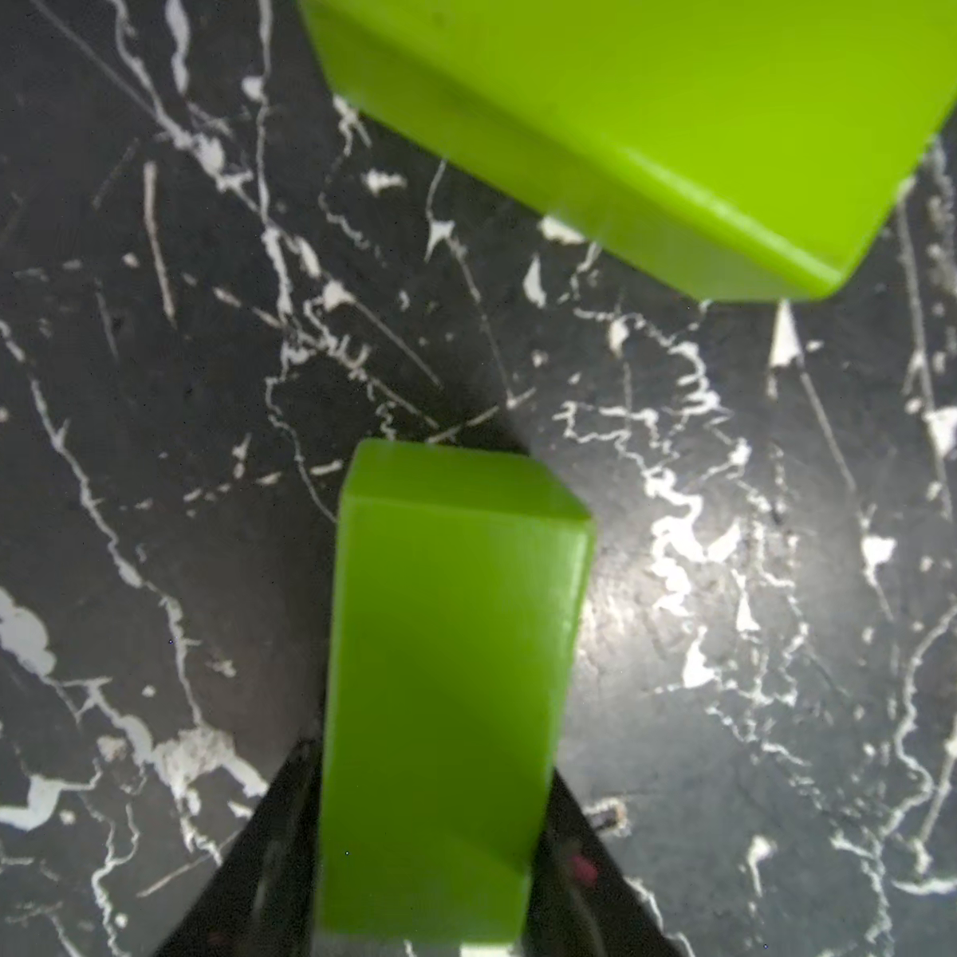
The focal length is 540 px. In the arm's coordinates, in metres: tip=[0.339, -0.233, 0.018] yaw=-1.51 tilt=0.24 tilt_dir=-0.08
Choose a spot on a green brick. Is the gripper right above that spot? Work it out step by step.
Green brick: pixel (450, 687)
Going straight down, the gripper lands at: (423, 773)
Error right in the image: about 0.003 m
Error up in the image: about 0.031 m
Image right, in the arm's axes = (cos(yaw), sin(yaw)) = (cos(-1.51), sin(-1.51)) = (0.061, -0.998)
Image up, in the arm's axes = (-sin(yaw), cos(yaw)) = (0.998, 0.061)
Move = error right * image right + error up * image up = 0.003 * (0.061, -0.998) + 0.031 * (0.998, 0.061) = (0.031, -0.001) m
Target = tip + move = (0.339, -0.233) + (0.031, -0.001) = (0.370, -0.234) m
Distance to move = sqrt(0.031^2 + (-0.001)^2) = 0.031 m
Lined up (within 0.02 m)? 0.031 >= 0.02, so no
